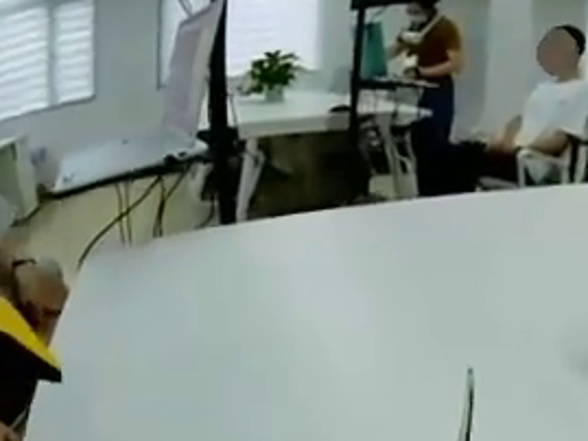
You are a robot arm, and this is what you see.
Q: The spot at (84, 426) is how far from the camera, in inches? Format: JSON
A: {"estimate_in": 13.0}
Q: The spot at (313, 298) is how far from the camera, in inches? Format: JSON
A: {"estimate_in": 19.6}
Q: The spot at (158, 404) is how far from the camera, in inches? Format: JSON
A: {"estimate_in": 13.8}
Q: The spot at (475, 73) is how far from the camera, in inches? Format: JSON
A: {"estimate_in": 172.0}
